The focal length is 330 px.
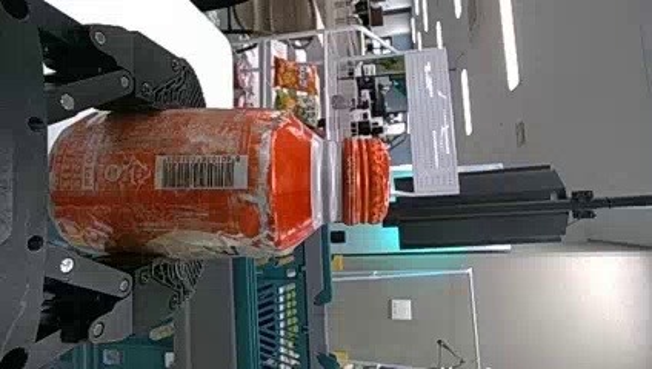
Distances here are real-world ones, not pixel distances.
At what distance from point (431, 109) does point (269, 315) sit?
50.18 inches

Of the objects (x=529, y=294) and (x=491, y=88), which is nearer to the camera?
(x=529, y=294)

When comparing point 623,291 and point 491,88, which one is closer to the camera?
point 623,291

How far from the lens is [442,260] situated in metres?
2.13

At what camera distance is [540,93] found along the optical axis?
3.38 m

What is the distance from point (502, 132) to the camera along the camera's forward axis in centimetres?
445.2

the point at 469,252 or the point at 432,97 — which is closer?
the point at 432,97

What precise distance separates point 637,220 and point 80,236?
2.90 meters

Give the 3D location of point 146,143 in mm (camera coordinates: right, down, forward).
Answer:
(-72, -16, 132)

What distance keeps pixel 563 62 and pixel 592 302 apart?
84.01 inches

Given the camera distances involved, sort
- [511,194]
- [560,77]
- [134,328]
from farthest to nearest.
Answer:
1. [560,77]
2. [511,194]
3. [134,328]

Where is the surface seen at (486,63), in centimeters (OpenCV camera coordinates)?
(243.3, -181.0, 501.4)

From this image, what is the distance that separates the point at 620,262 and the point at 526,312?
0.60m

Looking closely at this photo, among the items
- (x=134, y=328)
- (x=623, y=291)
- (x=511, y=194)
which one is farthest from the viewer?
(x=623, y=291)

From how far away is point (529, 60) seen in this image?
3.60 m

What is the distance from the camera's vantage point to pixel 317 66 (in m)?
1.67

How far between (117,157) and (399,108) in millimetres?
9250

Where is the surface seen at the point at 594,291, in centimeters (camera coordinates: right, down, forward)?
(157.3, 63.6, 193.3)

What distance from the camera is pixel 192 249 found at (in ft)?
0.45

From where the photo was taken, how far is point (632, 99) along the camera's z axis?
7.072 feet

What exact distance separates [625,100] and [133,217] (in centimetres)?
301.8

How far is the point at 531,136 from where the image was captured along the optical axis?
3602 mm

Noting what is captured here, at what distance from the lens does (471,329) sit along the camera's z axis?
206.7cm
